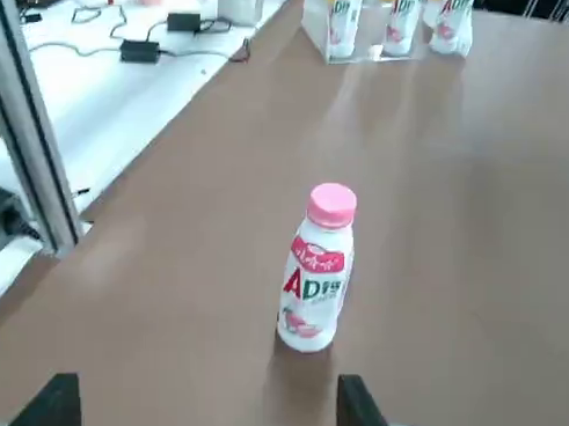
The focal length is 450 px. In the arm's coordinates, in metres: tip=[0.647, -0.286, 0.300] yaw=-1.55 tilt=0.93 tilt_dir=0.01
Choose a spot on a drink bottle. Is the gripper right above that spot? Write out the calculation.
Drink bottle: at (313, 294)
Spot straight below the gripper: below the picture
Offset right in the picture ≈ 0.080 m
Offset up in the picture ≈ 0.192 m
Picture right, in the arm's axes = (cos(yaw), sin(yaw)) = (cos(-1.55), sin(-1.55)) = (0.021, -1.000)
Picture up, in the arm's axes = (-sin(yaw), cos(yaw)) = (1.000, 0.021)
Move = offset right × picture right + offset up × picture up = 0.080 × (0.021, -1.000) + 0.192 × (1.000, 0.021) = (0.194, -0.076) m
Goal = tip + move = (0.647, -0.286) + (0.194, -0.076) = (0.841, -0.362) m
Length of the move = √(0.194² + (-0.076)²) = 0.208 m
Lined up (within 0.02 m)? 0.208 ≥ 0.02, so no
